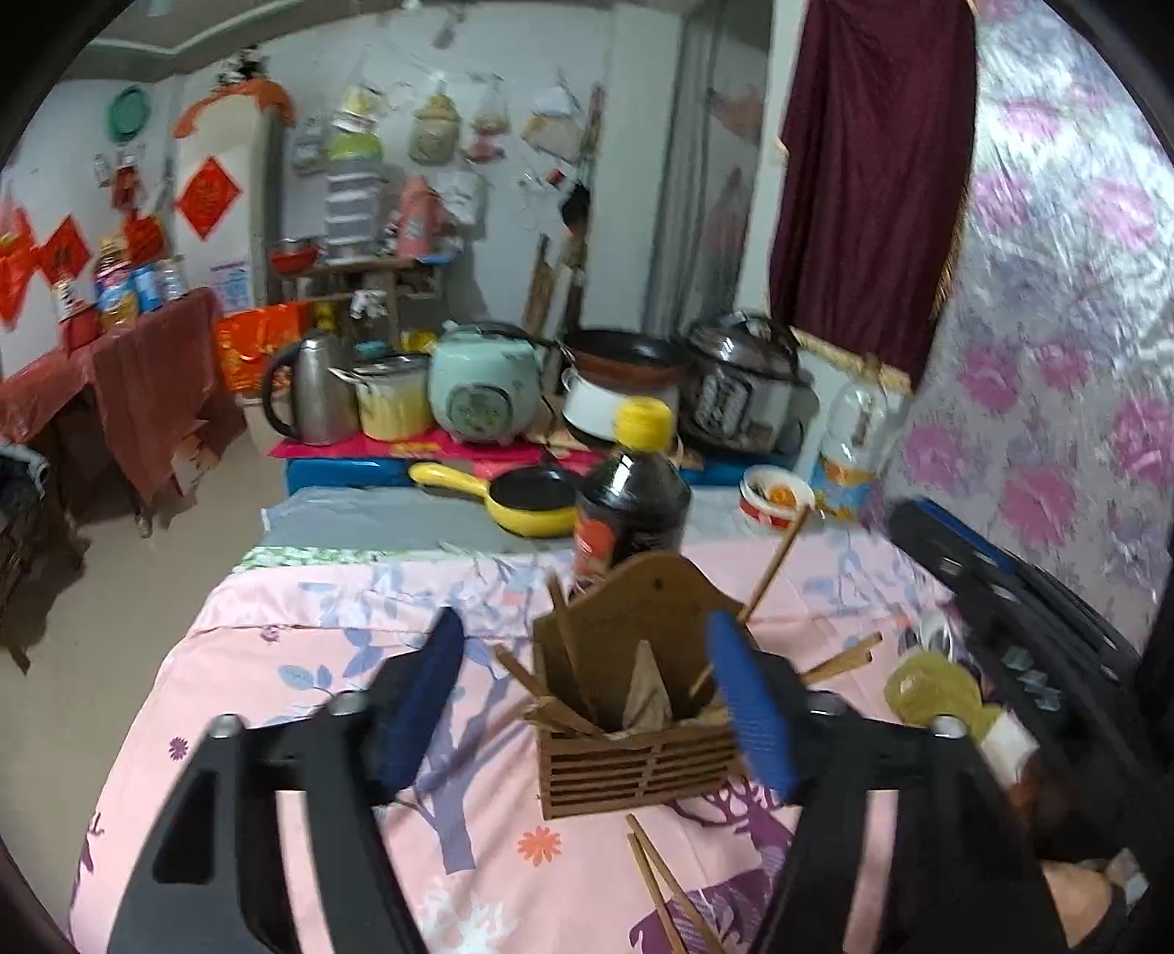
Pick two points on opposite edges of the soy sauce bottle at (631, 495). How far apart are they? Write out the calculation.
Physical span ≈ 7.2 cm
Edge pixels: (578, 492), (690, 500)
Apparent span = √((690 − 578)² + (500 − 492)²) = 112 px
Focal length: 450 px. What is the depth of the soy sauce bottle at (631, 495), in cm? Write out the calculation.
Depth = focal length × physical span / apparent span = 450 × 7.2 / 112 = 28.9 cm
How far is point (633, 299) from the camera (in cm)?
204.7
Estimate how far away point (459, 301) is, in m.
2.091
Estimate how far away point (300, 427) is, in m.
0.785
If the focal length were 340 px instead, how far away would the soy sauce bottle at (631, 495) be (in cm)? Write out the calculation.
Depth = focal length × physical span / apparent span = 340 × 7.2 / 112 = 21.9 cm
